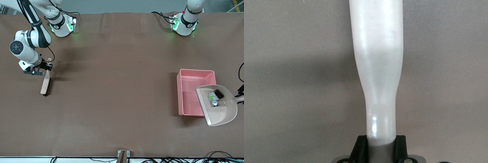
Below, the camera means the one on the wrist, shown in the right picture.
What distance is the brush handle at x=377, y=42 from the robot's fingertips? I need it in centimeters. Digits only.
8.5
